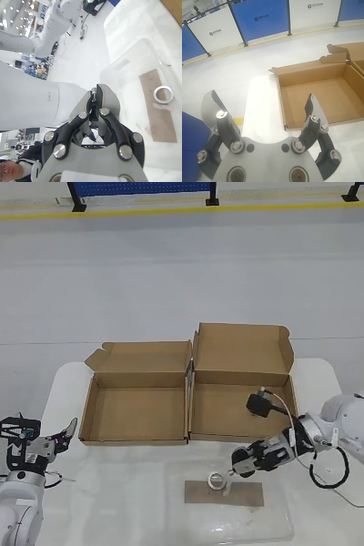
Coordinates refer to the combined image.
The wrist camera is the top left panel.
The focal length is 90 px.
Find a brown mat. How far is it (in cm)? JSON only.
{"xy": [161, 126], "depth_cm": 24.9}
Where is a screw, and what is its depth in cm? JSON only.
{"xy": [94, 92], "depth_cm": 12.6}
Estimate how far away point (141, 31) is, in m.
0.339
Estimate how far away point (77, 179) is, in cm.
4.5
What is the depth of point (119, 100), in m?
0.376
